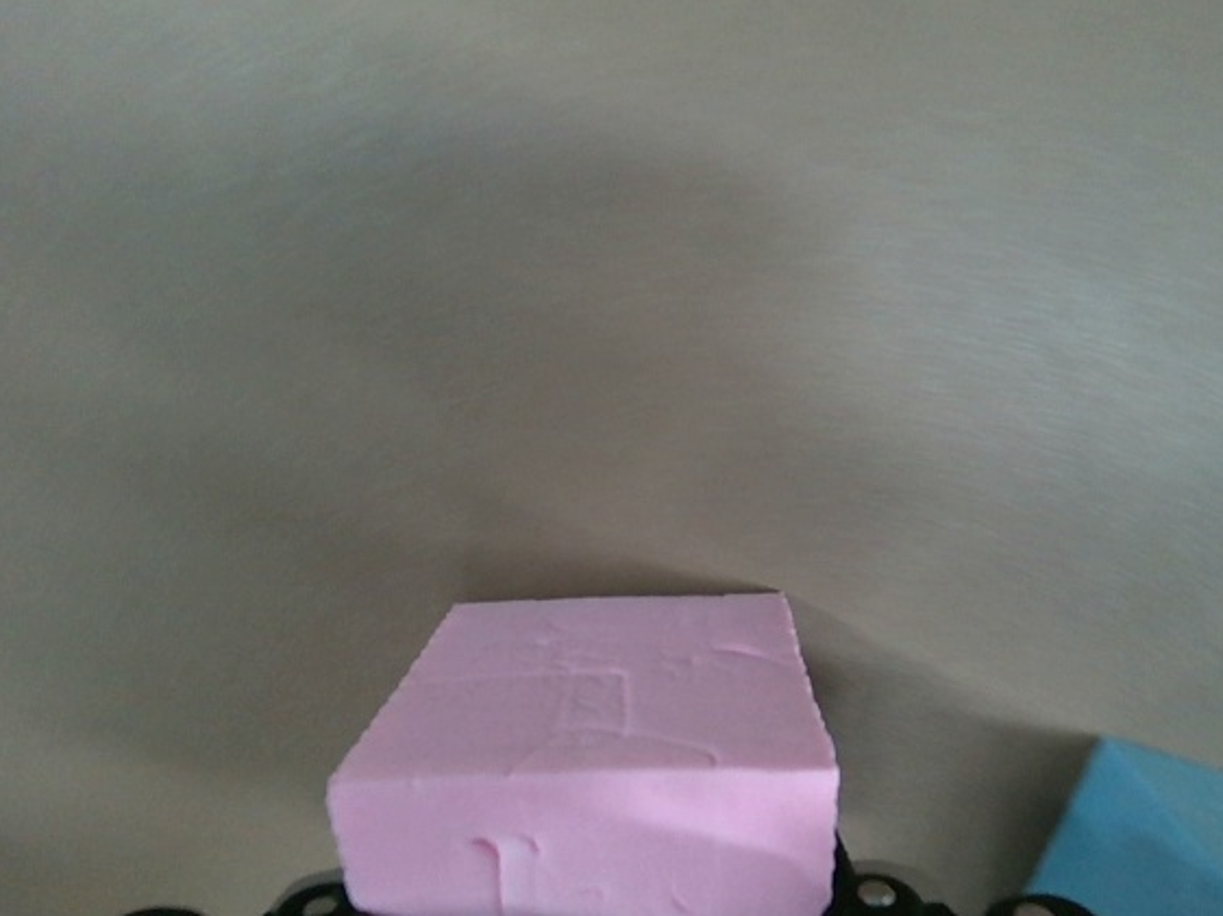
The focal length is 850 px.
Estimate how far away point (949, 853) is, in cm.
17.1
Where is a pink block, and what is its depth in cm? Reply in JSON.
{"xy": [582, 812], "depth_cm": 10.0}
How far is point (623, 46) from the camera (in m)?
0.13
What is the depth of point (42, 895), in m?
0.18
